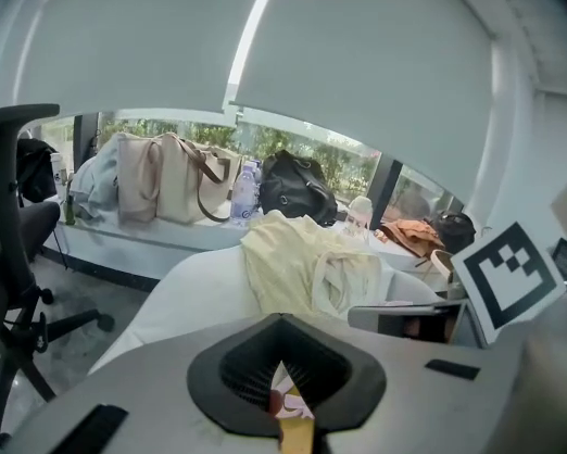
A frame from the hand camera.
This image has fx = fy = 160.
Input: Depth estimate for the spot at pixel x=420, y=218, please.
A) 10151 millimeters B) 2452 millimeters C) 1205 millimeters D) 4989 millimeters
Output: C) 1205 millimeters
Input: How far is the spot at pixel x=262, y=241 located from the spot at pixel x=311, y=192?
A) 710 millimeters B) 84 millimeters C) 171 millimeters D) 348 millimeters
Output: D) 348 millimeters
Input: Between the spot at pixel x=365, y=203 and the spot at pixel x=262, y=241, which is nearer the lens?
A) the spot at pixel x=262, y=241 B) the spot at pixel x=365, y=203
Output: A) the spot at pixel x=262, y=241
